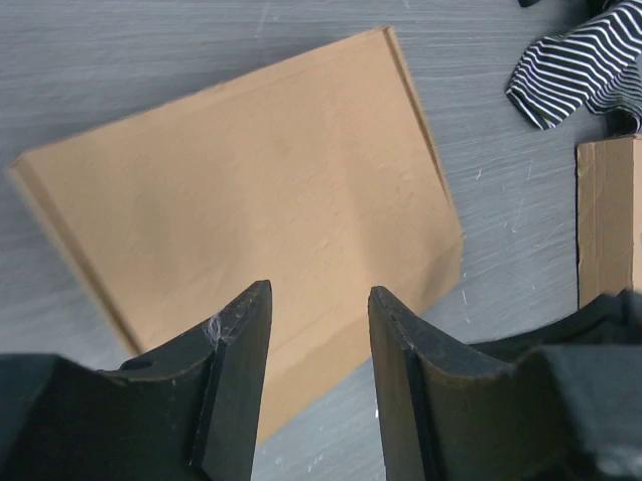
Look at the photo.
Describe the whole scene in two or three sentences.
A flat brown cardboard piece with raised or folded edges lies at an angle on a grey surface, seen from above. The black fingers of a gripper come in from the bottom of the view. On the right are a black-and-white cloth and part of another brown cardboard object.

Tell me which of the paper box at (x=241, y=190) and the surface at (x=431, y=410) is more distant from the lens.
paper box at (x=241, y=190)

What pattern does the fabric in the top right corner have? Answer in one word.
Striped

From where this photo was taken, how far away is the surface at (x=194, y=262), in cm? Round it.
23

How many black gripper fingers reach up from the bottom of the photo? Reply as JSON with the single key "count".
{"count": 2}

